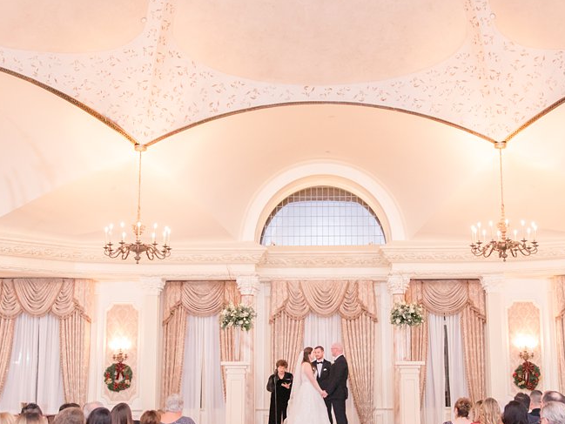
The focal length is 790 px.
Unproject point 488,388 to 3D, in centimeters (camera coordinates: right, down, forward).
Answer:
(392, 335, 1465)

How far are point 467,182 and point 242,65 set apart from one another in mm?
4682

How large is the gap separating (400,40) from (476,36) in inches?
41.4

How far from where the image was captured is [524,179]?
1351 centimetres

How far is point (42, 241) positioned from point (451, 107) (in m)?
7.69

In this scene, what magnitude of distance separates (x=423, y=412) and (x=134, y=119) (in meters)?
7.75

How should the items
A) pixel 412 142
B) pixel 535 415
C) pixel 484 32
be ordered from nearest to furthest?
pixel 535 415 < pixel 484 32 < pixel 412 142

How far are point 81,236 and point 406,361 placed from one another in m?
6.47

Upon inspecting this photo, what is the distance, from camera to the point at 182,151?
1353 centimetres

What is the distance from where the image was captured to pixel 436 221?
14676mm

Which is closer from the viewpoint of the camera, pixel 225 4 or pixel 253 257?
pixel 225 4

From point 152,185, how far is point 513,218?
6527 mm

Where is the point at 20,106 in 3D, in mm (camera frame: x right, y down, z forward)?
(-3927, -1570, 12145)

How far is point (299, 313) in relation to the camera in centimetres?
1532

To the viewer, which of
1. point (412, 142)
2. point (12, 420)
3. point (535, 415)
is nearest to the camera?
point (12, 420)

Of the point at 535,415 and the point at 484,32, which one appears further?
the point at 484,32

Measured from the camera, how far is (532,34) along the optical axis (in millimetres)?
10624

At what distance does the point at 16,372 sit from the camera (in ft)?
49.2

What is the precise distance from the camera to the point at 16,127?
12.7 metres

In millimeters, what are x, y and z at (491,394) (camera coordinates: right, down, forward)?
(3920, 3428, 14471)

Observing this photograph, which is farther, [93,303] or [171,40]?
[93,303]

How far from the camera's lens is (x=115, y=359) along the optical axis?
15.1 metres

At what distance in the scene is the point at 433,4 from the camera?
10702mm
